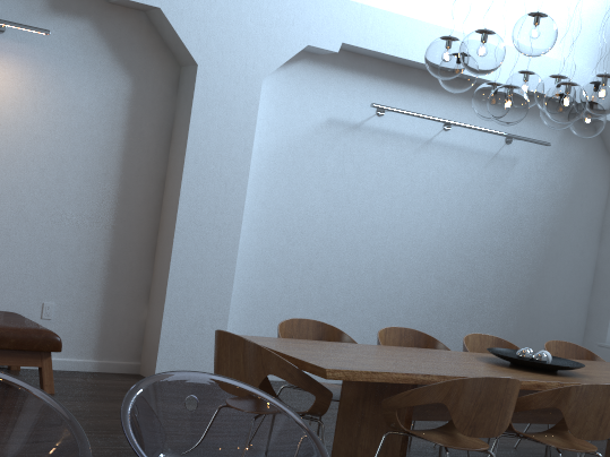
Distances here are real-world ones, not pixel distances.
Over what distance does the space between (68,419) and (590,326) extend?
957 cm

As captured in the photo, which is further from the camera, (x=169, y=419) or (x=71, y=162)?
(x=71, y=162)

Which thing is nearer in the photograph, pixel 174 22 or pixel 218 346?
pixel 218 346

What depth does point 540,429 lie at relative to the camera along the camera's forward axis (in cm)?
850

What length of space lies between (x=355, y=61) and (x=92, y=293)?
3174mm

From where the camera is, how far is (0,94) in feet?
24.3

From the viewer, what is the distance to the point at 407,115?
949 centimetres

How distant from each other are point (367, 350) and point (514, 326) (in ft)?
16.2

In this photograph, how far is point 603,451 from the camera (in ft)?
26.0

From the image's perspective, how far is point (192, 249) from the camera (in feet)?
26.4

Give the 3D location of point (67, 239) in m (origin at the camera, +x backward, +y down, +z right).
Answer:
(-7.77, 0.08, -1.86)

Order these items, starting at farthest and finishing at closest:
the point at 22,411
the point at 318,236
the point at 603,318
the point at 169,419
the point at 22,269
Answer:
the point at 603,318 > the point at 318,236 > the point at 22,269 > the point at 169,419 > the point at 22,411

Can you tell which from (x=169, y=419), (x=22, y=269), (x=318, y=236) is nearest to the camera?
(x=169, y=419)

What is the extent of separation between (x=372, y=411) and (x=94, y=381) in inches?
110

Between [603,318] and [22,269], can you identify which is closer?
[22,269]

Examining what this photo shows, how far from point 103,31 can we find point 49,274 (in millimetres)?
1937

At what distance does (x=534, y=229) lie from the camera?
34.5ft

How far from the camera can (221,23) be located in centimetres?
802

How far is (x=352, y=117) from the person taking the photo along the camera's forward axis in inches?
360

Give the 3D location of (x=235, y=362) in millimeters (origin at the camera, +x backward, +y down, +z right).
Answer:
(-5005, 674, -347)

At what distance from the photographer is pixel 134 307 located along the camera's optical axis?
8128 mm

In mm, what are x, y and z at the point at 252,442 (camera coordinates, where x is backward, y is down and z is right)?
(-2540, 549, -133)

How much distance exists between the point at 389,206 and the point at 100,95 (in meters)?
3.02
